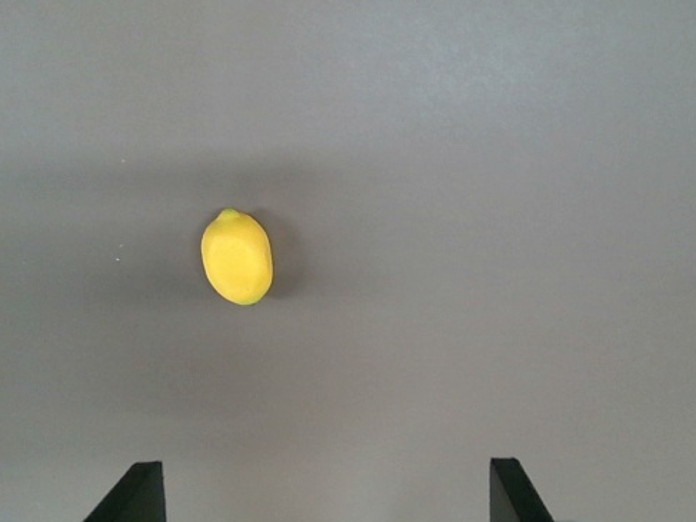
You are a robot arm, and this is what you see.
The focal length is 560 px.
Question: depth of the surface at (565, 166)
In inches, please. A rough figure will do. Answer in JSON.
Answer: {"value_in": 21}

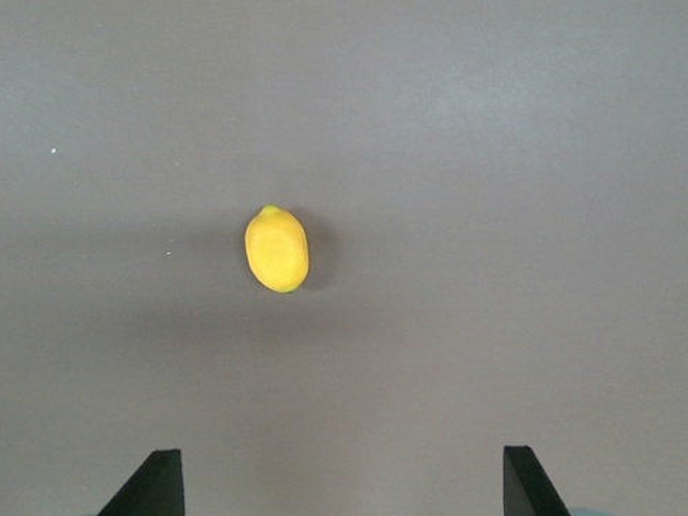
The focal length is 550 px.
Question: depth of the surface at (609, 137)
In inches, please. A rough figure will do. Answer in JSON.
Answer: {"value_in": 22}

